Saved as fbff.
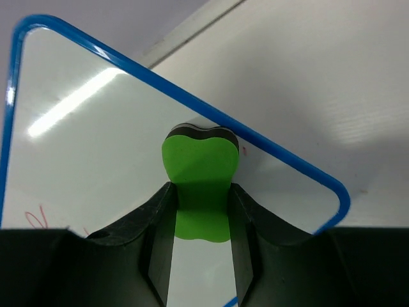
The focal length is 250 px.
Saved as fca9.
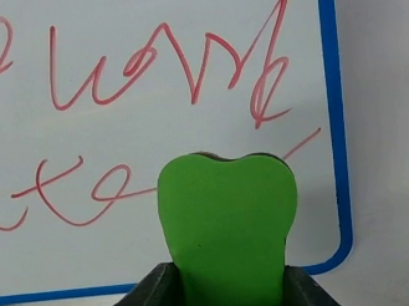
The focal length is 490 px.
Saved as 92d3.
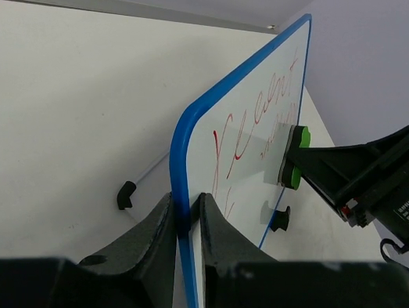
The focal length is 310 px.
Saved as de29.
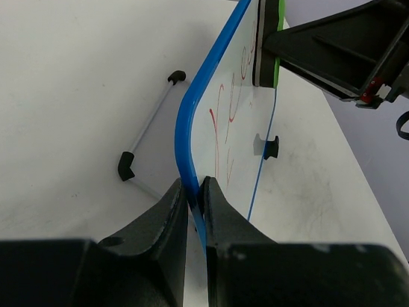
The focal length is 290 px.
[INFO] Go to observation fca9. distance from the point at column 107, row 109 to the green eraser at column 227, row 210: 4.1 in
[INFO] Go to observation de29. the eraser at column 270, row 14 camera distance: 8.9 in
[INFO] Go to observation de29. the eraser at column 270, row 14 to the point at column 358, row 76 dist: 3.2 in
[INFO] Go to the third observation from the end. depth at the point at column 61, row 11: 8.0 in
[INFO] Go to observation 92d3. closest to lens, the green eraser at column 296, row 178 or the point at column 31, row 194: The point at column 31, row 194
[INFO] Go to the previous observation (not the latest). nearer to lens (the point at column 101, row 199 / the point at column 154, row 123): The point at column 101, row 199
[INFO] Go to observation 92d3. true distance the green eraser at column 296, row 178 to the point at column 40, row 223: 10.3 in
